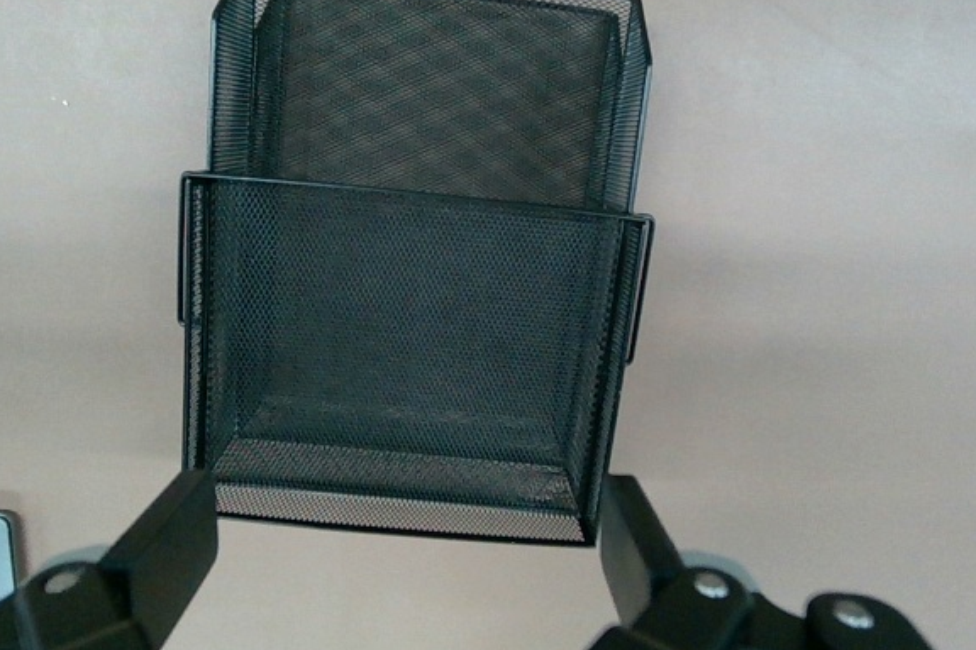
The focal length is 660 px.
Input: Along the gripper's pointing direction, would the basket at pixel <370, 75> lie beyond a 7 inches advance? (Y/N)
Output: Y.
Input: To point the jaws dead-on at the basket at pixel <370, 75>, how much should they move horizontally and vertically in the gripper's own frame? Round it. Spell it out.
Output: Two inches to the left, six inches up.
